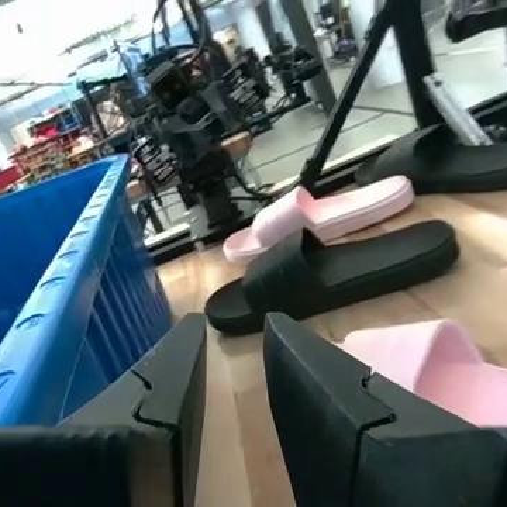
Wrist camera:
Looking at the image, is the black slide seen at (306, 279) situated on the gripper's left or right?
right
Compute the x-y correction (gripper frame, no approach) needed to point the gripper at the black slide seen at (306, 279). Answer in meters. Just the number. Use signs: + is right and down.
[0.087, 0.111]
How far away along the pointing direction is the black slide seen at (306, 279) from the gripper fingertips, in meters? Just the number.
0.302
